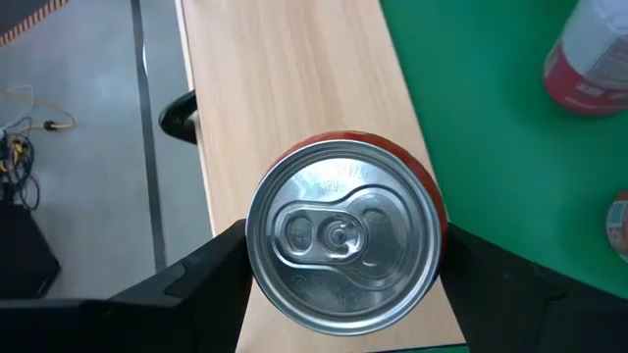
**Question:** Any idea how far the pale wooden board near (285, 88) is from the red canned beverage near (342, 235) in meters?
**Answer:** 0.221

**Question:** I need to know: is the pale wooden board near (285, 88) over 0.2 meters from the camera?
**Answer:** yep

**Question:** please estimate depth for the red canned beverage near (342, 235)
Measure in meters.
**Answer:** 0.087

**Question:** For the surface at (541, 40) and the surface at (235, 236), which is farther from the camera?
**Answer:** surface at (541, 40)

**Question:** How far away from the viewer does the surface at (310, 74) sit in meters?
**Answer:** 0.274

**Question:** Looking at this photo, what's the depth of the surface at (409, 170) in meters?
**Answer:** 0.083

